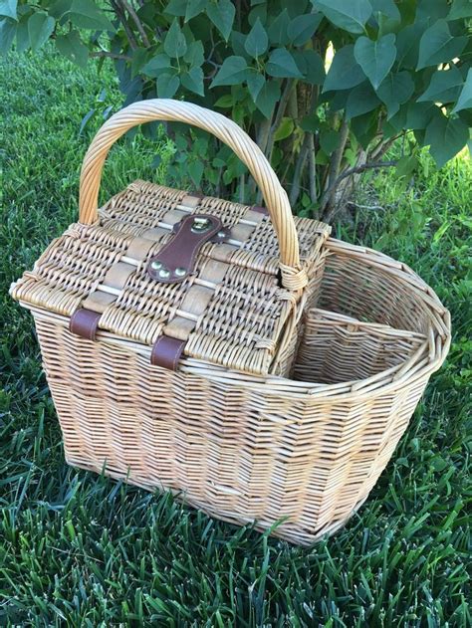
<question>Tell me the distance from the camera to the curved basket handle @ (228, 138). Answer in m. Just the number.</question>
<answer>0.922</answer>
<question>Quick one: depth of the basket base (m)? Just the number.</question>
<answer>1.070</answer>
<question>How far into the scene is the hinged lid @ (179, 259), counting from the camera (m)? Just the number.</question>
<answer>1.008</answer>
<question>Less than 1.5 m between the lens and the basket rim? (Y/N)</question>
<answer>Y</answer>
